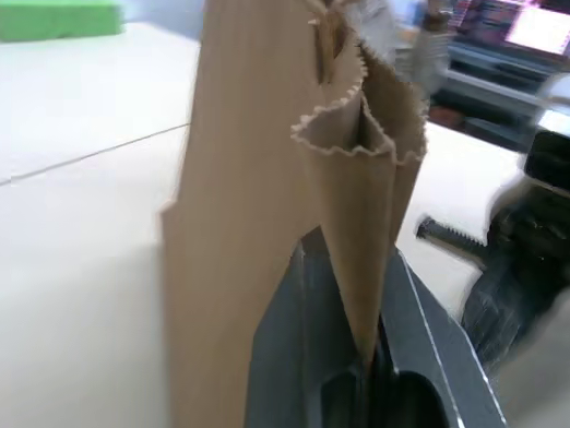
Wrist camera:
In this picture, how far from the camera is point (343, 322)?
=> Approximately 62 millimeters
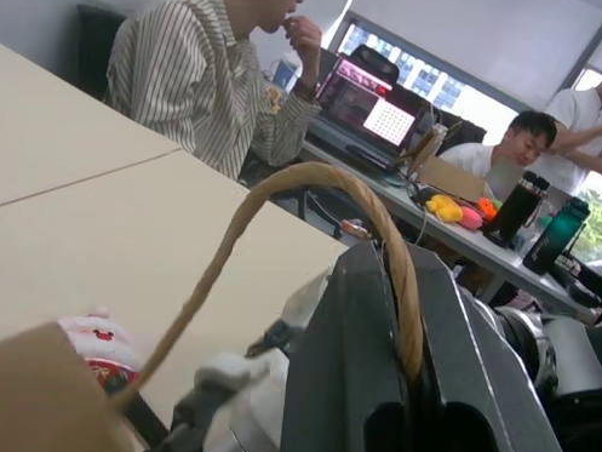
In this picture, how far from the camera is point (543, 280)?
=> Approximately 1119 millimeters
